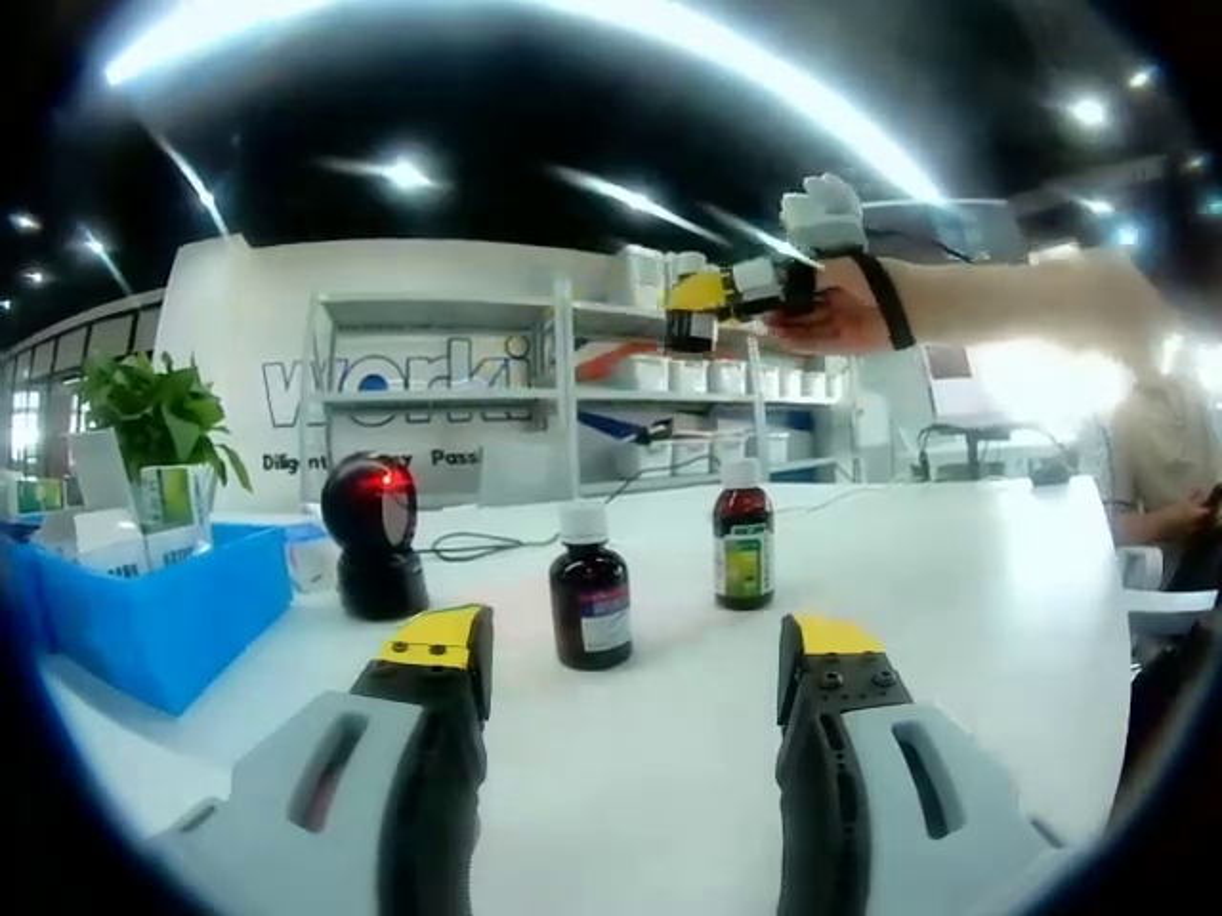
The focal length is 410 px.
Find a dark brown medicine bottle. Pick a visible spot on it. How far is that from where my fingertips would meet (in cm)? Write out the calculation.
Where the fingertips would meet: at (614, 606), depth: about 12.4 cm
Dark brown medicine bottle: at (587, 577), depth: about 21.5 cm
Forward = object depth - fingertip depth = 21.5 - 12.4 = 9.1 cm
Right of the fingertips: about -1.7 cm
Down from the fingertips: about 2.0 cm
Straight-line distance = sqrt(forward^2 + right^2 + down^2) = sqrt(9.1^2 + (-1.7)^2 + 2.0^2) = 9.5 cm
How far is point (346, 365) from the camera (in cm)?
134.6
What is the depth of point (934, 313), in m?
0.229
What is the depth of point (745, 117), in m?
1.494
